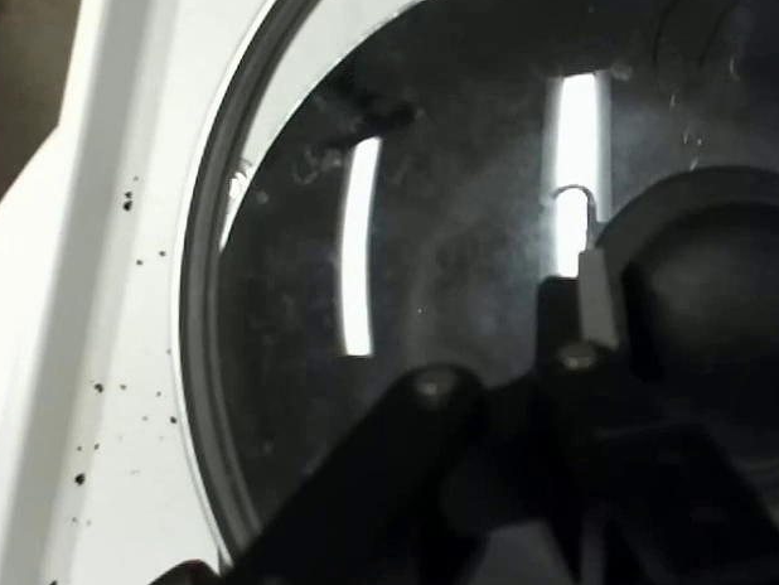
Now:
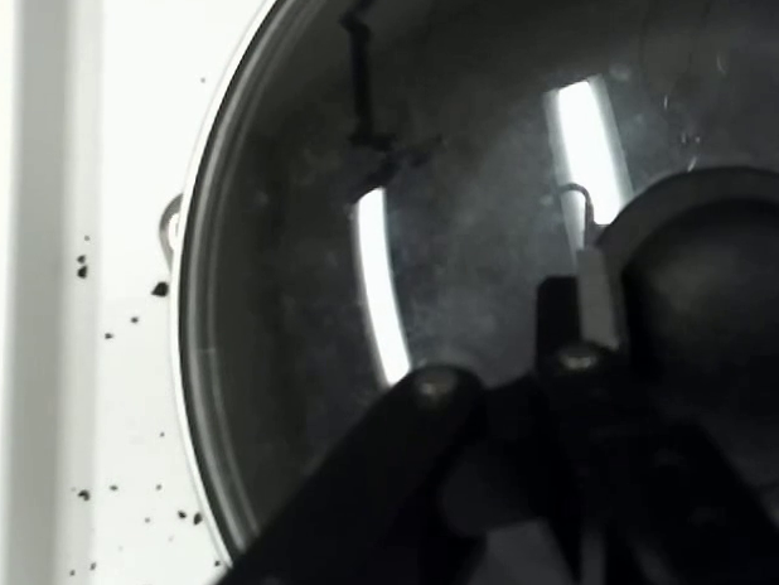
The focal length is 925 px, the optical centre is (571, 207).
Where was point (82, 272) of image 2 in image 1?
[127, 206]
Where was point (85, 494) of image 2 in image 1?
[99, 387]
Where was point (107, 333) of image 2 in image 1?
[139, 260]
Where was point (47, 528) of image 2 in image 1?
[65, 410]
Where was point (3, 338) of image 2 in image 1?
[54, 250]
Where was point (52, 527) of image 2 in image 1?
[69, 410]
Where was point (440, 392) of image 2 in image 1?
on the gripper
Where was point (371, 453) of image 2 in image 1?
on the gripper
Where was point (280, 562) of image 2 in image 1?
on the gripper
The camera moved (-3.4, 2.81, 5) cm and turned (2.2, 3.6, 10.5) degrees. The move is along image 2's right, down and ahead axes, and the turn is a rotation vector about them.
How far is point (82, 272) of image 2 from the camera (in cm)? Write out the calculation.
In image 1: (127, 206)
Lens distortion: small
Without the rotation = (127, 206) rotated by (-2.2, -3.6, -10.5) degrees = (63, 331)
Shift in y = 331 - 272 = 59 px
Pixels from centre = 331 - 207 = 124 px
Depth = (focal length * move down - pixels from centre * move ahead) / shift = (925 * 2.81 - 124 * 5) / 59 = (2599.25 - 620) / 59 = 1979.25 / 59 = 33.5 cm
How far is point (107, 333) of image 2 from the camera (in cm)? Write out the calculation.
In image 1: (139, 260)
Lens distortion: small
Without the rotation = (139, 260) rotated by (-2.2, -3.6, -10.5) degrees = (85, 384)
Shift in y = 384 - 333 = 51 px
Pixels from centre = 384 - 207 = 177 px
Depth = (focal length * move down - pixels from centre * move ahead) / shift = (925 * 2.81 - 177 * 5) / 51 = (2599.25 - 885) / 51 = 1714.25 / 51 = 33.6 cm
